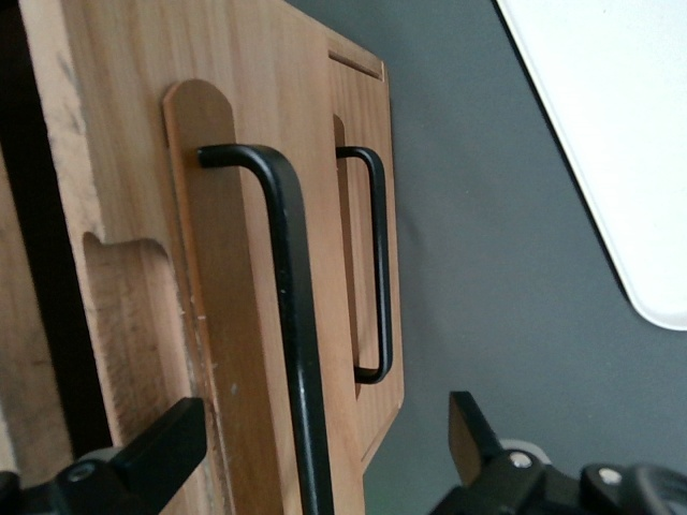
- Camera-to-spot at pixel (520, 64) range?
- 33.0 centimeters
- Which object has the greater depth, the spot at pixel (376, 106) or the spot at pixel (280, 185)?
- the spot at pixel (376, 106)
- Is the spot at pixel (491, 163) nearer than 17 centimeters to the camera or not? True or false?
- false
- How far is the spot at pixel (290, 473) from where the picture was taken?
- 19.5 centimeters
- Need depth of the spot at pixel (563, 191) from the camera.
- 33.8 centimeters
- How far is the spot at pixel (462, 229) from where the picture was taken?
- 38.0 centimeters
